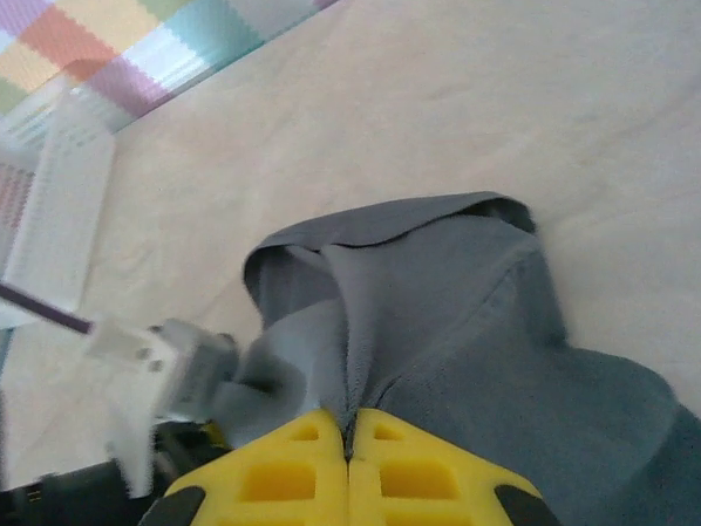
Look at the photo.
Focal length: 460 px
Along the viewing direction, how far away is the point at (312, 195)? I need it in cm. 42.7 centimeters
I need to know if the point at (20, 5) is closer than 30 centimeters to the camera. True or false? false
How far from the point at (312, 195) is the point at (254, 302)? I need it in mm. 112 millimeters
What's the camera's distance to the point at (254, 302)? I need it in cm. 41.1 centimeters
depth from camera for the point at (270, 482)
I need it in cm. 7.2 centimeters
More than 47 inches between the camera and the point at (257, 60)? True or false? false
